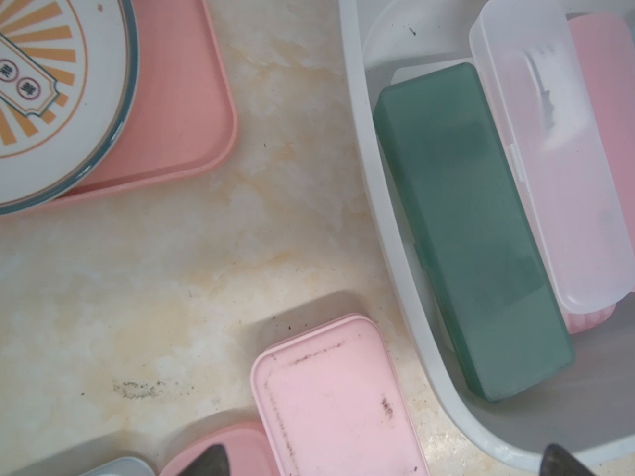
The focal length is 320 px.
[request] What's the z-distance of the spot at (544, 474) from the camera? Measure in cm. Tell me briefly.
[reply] Looks like 7.3 cm.
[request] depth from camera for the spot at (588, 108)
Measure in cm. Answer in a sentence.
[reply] It's 20.7 cm away.
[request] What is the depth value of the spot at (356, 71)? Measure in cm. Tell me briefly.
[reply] Approximately 16.6 cm.
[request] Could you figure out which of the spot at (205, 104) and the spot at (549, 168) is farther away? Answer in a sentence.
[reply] I think the spot at (205, 104).
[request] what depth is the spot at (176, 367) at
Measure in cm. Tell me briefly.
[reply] Maybe 23.3 cm.
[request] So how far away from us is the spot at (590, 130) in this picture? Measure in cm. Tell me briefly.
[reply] Roughly 20.5 cm from the viewpoint.
